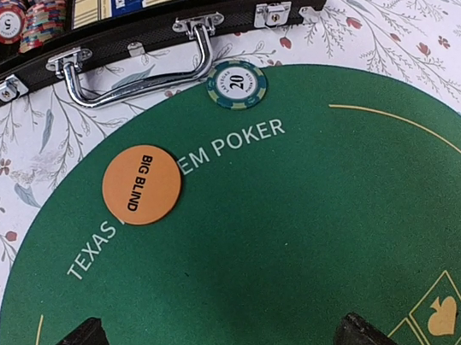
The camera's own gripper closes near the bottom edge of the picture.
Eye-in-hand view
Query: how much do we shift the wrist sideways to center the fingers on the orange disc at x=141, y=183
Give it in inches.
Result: Roughly 1.8 inches to the left.
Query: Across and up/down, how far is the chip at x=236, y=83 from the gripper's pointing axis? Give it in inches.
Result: Move the gripper 0.5 inches to the right and 2.8 inches up.
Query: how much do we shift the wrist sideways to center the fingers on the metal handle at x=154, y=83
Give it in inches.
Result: Roughly 1.7 inches to the left.
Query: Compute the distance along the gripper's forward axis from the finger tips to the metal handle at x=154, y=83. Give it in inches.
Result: 5.2 inches ahead.
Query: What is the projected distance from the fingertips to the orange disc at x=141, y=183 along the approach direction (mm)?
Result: Around 91 millimeters forward.
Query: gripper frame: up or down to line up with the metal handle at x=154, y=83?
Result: Move up.
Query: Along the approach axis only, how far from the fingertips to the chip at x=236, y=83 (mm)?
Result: Roughly 134 millimeters.
